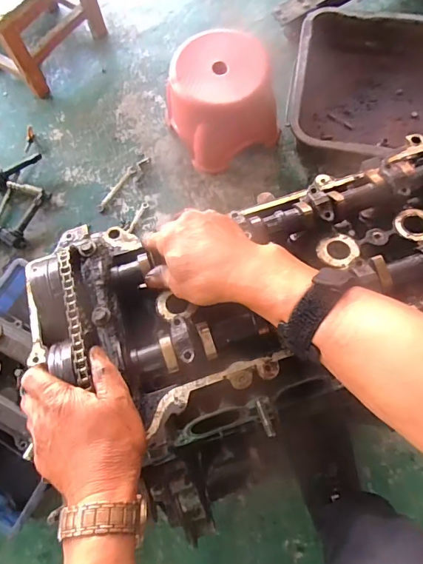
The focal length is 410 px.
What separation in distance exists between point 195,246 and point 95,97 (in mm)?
967

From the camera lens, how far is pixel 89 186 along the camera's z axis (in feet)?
3.42

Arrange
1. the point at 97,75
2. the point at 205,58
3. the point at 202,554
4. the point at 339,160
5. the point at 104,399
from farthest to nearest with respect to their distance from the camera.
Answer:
the point at 97,75, the point at 339,160, the point at 205,58, the point at 202,554, the point at 104,399

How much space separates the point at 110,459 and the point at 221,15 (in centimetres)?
136.0

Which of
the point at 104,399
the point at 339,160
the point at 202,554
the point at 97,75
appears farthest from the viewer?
the point at 97,75

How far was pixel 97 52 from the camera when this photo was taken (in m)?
1.16

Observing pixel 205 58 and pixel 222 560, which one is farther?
pixel 205 58

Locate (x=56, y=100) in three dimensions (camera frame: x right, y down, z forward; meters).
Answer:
(-0.423, -0.496, 1.126)

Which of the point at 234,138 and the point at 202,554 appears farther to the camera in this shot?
the point at 234,138

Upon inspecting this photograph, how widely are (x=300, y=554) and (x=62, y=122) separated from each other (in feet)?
3.78

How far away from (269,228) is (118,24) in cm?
106.4

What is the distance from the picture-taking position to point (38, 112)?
43.81 inches

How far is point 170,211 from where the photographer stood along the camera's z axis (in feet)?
3.33

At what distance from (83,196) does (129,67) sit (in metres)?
0.40

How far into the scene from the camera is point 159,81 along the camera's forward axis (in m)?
1.12

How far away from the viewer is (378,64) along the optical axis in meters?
1.08

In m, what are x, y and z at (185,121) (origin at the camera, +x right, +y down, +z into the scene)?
(-0.061, -0.371, 0.950)

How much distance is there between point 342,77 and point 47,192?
2.680 ft

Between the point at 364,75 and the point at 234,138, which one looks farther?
the point at 364,75

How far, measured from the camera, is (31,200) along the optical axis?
101.8 cm

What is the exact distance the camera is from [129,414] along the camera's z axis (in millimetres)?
314

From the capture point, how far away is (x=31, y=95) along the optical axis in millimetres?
1117

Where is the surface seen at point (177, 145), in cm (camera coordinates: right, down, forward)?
(-9.0, -35.9, 108.4)
